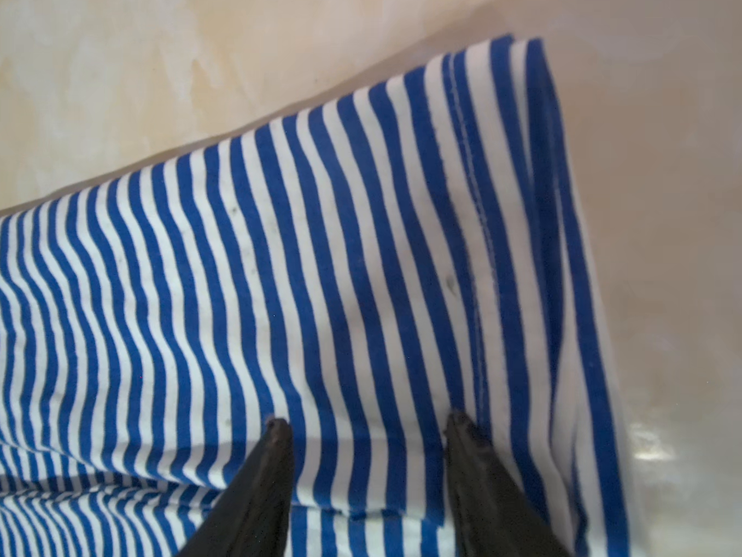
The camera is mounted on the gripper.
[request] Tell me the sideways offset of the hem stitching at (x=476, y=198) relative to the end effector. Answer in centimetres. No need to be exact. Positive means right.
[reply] +3
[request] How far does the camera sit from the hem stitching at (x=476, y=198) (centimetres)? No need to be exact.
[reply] 9
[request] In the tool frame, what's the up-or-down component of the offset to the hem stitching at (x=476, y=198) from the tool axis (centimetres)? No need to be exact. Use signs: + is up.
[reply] +5
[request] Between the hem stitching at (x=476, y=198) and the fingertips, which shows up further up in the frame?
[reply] the hem stitching at (x=476, y=198)
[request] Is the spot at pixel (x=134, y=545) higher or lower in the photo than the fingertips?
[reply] lower
